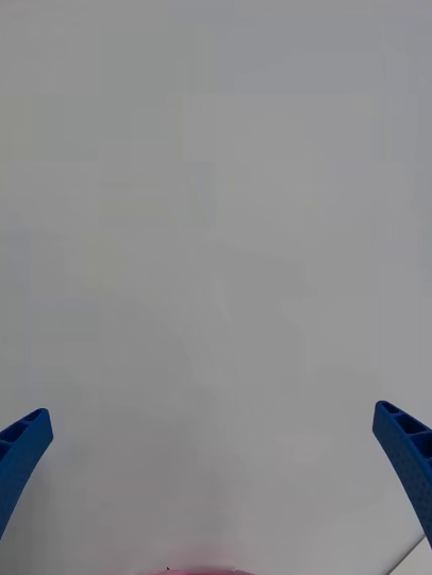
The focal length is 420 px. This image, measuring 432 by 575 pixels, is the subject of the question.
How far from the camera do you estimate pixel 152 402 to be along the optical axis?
0.204 m

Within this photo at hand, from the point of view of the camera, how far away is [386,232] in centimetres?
29.7

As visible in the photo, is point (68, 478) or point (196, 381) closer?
point (68, 478)

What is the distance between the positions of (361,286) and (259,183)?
123mm

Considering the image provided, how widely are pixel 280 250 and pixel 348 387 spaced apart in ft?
0.450

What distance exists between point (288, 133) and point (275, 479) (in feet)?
0.720

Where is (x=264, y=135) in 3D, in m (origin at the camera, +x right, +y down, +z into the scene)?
(0.024, -0.076, 0.210)

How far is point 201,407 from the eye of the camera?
0.734 feet

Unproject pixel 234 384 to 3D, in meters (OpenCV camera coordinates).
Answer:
(0.011, 0.055, 0.236)

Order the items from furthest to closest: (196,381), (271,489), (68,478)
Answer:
(271,489), (196,381), (68,478)

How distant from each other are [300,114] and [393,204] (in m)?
0.112

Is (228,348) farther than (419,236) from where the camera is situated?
No

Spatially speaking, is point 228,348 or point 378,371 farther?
point 378,371

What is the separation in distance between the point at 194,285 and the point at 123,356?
4.8 cm

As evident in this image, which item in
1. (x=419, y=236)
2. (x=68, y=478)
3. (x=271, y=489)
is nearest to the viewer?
(x=68, y=478)

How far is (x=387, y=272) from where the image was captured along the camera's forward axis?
31.0 centimetres

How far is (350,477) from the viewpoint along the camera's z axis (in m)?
0.342

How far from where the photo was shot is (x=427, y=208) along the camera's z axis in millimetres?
324

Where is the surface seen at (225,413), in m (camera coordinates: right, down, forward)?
(0.005, 0.072, 0.236)

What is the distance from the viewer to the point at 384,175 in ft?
0.918

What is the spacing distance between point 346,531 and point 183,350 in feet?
0.874

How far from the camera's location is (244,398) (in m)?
0.243

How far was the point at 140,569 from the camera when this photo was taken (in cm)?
22.2
